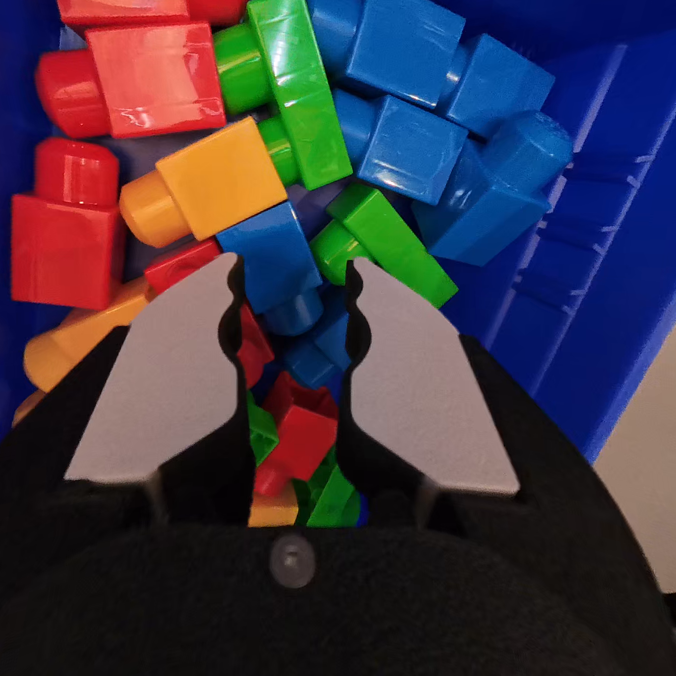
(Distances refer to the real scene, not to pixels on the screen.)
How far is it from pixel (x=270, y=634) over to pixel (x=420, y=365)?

0.055 meters

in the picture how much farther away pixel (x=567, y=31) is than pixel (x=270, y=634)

My estimate is 0.089 meters.

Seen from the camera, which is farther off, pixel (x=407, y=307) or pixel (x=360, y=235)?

Pixel (x=360, y=235) is farther.

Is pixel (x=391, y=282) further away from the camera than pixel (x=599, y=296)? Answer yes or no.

No

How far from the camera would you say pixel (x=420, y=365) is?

It's 0.088 meters away.

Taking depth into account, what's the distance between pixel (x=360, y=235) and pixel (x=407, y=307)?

0.065 meters or so.

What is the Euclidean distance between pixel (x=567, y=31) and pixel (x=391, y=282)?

Roughly 0.117 meters in a straight line.

